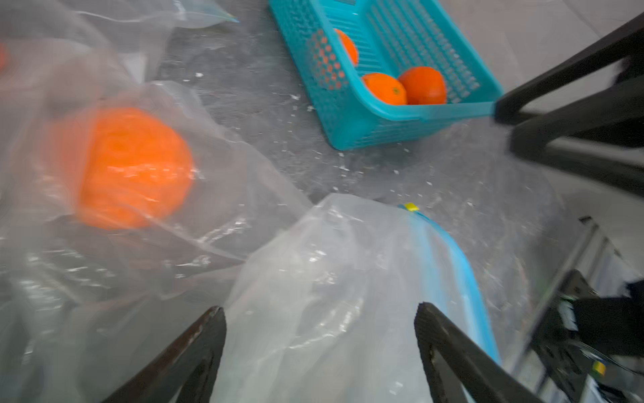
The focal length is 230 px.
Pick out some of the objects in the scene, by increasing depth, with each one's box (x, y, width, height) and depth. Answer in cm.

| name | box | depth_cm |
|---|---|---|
| orange fruit | [76, 107, 118, 122] | 13.6 |
| teal plastic basket | [269, 0, 233, 150] | 21.2 |
| orange fruit | [307, 29, 40, 61] | 24.3 |
| orange fruit | [362, 73, 45, 32] | 25.6 |
| orange fruit | [398, 66, 49, 39] | 30.3 |

